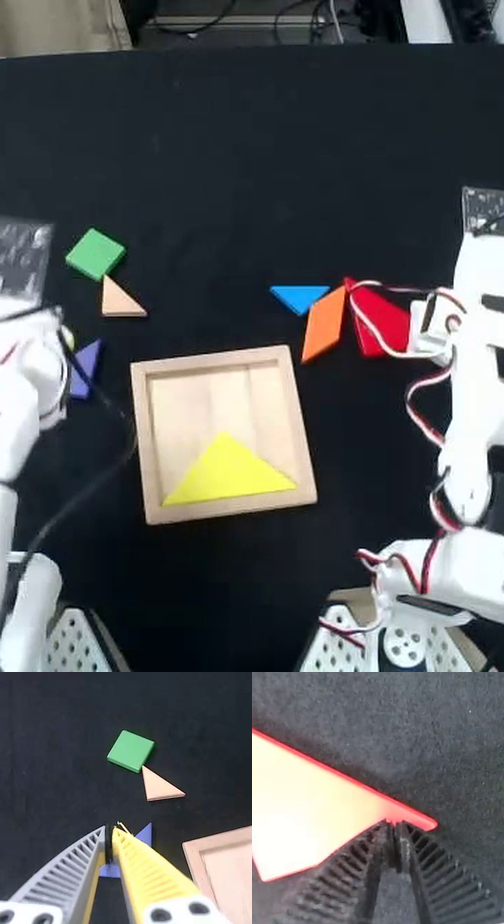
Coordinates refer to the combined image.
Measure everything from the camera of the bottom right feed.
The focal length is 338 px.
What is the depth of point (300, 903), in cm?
8.6
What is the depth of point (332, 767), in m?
0.13
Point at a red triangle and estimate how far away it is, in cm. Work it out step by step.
Location: (289, 805)
Endpoints: (260, 876), (317, 761)
Apparent span = sqrt((317 - 260)**2 + (876 - 761)**2) = 128 px
Actual span ~ 4.8 cm
Distance from the camera = focal length * actual span / apparent span = 338 * 4.8 / 128 = 12.7 cm
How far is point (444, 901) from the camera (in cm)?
8.8
